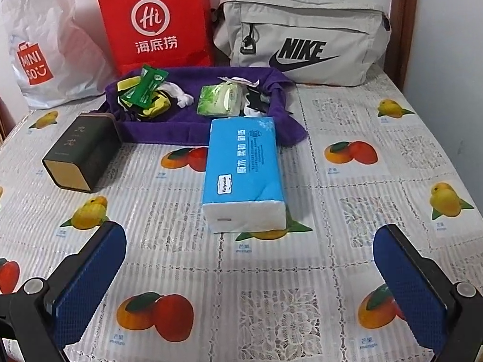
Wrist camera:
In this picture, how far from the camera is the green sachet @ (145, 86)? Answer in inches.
20.1 inches
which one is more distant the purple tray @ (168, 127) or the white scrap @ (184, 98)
The white scrap
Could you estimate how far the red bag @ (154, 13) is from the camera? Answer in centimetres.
54.9 centimetres
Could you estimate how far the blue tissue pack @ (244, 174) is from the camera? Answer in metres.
0.324 metres
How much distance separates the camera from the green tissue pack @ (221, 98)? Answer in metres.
0.481 metres
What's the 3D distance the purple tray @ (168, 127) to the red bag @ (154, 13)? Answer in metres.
0.276 metres
